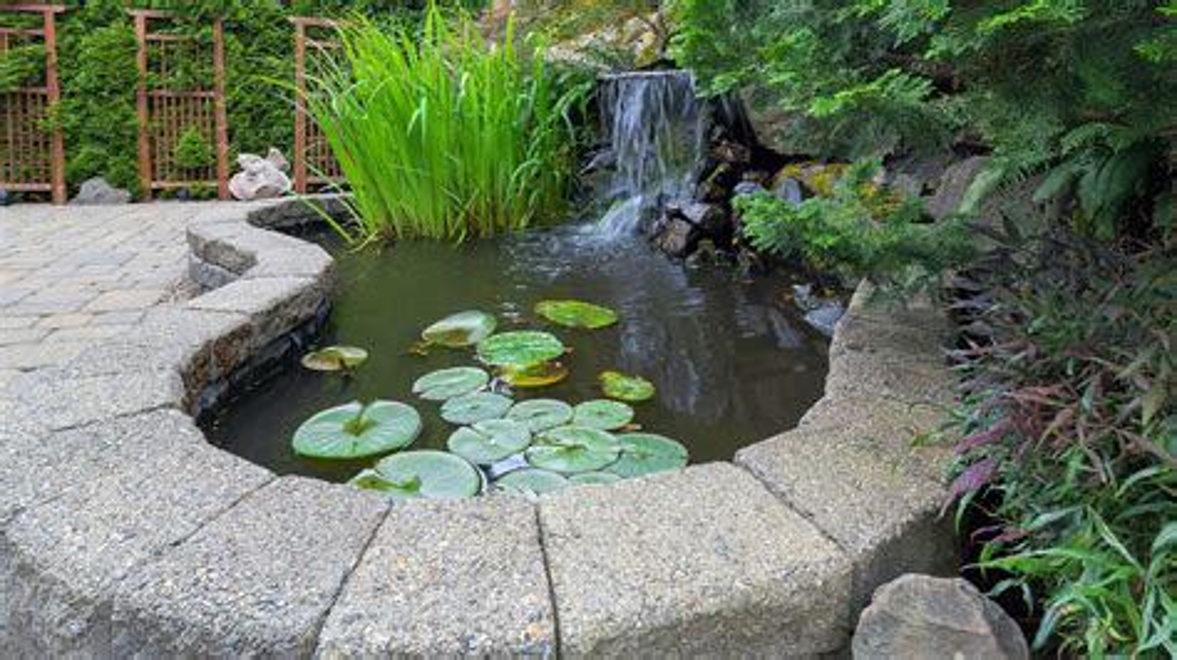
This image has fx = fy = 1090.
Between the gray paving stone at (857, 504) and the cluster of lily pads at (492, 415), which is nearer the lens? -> gray paving stone
